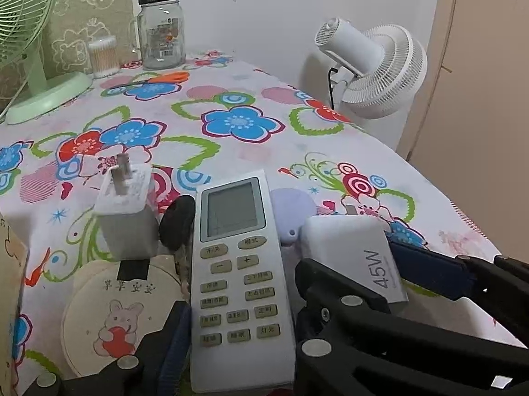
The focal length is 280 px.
[request] depth relative to the camera, the round bunny coaster at (116, 312) vs the jar: farther or closer?
[reply] Closer
[request] Would a 7.7 centimetres gap between the fingers be too small for the white remote control?
[reply] No
[request] Compared to the cotton-swab pot at (102, 56), is the white remote control more to the left or to the right in this photo?
[reply] Right
[request] Is the cotton-swab pot at (102, 56) supposed to come closer to the camera or go farther from the camera to get to the white plug adapter?
[reply] Closer
[request] Image-space vertical direction needed to move the white plug adapter onto the cotton-swab pot at (102, 56): up or down?
[reply] Up
[request] If the cotton-swab pot at (102, 56) were pushed to the white remote control, would it move closer to the viewer or farther from the viewer?
[reply] Closer
[request] From the round bunny coaster at (116, 312), which vertical direction in the image leads to the white plug adapter? Say up or down.
[reply] Up
